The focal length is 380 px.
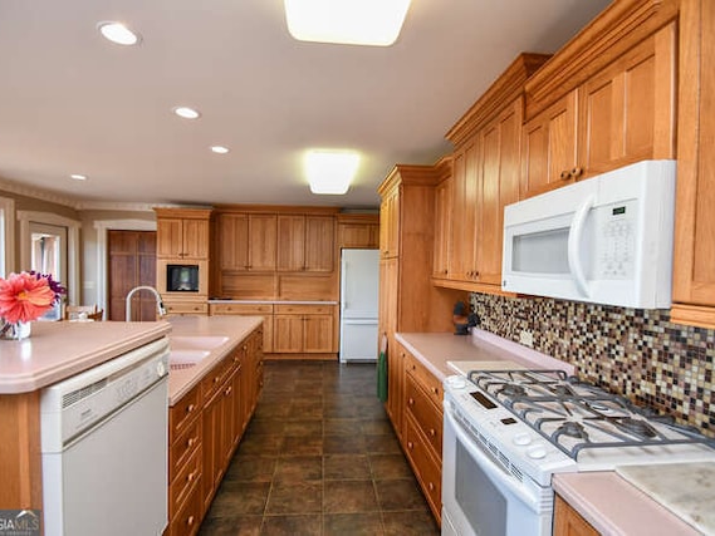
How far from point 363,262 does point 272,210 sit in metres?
1.80

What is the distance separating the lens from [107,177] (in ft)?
14.5

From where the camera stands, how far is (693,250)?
0.92 metres

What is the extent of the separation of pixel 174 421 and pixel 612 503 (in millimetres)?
1603

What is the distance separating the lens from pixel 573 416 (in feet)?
4.36

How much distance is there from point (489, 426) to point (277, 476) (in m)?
1.94

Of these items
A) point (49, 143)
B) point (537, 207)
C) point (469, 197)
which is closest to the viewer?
point (537, 207)

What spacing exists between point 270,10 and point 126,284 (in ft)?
20.1

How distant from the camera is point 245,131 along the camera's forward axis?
2.76 meters

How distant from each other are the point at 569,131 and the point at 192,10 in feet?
5.00

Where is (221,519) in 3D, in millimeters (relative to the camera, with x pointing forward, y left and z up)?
(2209, 793, -1470)

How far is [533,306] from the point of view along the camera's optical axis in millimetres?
2253

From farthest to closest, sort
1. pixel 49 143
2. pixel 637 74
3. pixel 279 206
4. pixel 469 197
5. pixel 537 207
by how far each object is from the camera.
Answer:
pixel 279 206, pixel 49 143, pixel 469 197, pixel 537 207, pixel 637 74

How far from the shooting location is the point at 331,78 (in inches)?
77.0

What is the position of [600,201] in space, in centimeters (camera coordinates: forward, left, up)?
(114, -74, 20)

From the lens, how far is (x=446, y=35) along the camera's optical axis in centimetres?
158

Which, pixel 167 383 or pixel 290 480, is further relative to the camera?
pixel 290 480

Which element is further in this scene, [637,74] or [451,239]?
[451,239]

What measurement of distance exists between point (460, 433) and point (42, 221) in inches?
250

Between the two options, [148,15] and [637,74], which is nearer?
[637,74]

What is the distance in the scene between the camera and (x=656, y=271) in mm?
990

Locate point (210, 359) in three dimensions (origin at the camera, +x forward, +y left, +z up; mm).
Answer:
(2167, 842, -526)

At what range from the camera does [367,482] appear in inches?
102
